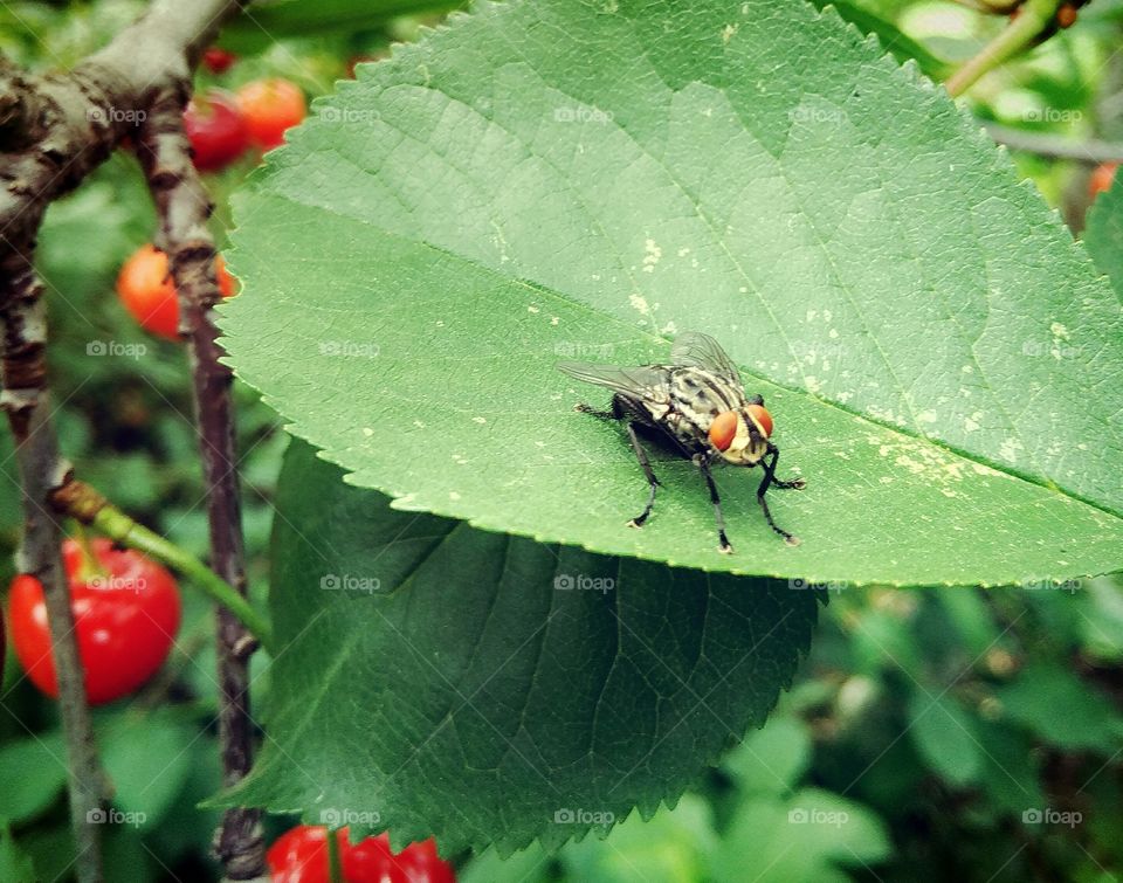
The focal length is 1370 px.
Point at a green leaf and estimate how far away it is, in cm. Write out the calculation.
Location: (497, 674)
Endpoints: (277, 660), (787, 683)
Apparent size = √((787 − 277)² + (683 − 660)²) = 511 px
Real size ≈ 4.0 cm
Depth = focal length × real size / apparent size = 1370 × 4.0 / 511 = 10.7 cm
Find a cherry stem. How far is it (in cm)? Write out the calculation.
Location: (159, 550)
Endpoints: (61, 487), (271, 629)
Apparent size = √((271 − 61)² + (629 − 487)²) = 254 px
Real size ≈ 2.0 cm
Depth = focal length × real size / apparent size = 1370 × 2.0 / 254 = 10.8 cm
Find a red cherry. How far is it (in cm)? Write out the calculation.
Location: (101, 620)
Endpoints: (12, 643), (178, 600)
Apparent size = √((178 − 12)² + (643 − 600)²) = 171 px
Real size ≈ 1.7 cm
Depth = focal length × real size / apparent size = 1370 × 1.7 / 171 = 13.6 cm
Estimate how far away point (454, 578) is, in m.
0.11
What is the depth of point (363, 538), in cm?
11.0
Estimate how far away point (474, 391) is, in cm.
9.7
